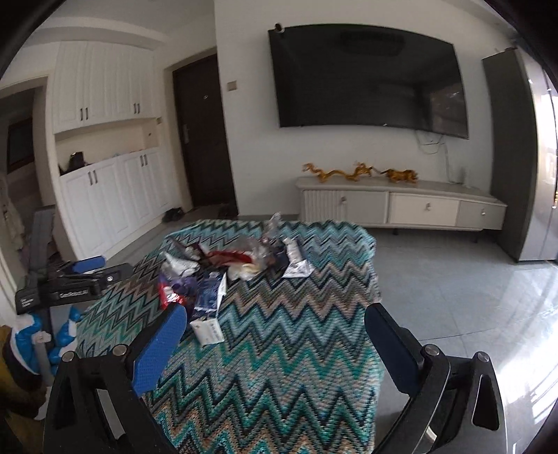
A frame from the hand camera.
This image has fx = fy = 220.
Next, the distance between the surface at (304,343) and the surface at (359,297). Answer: 13.5 cm
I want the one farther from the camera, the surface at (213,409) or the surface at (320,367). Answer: the surface at (320,367)
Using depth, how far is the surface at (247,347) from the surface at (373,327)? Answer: 24.1 cm
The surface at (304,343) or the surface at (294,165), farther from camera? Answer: the surface at (294,165)
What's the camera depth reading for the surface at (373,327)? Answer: 9.7 cm
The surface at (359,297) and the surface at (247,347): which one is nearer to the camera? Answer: the surface at (247,347)
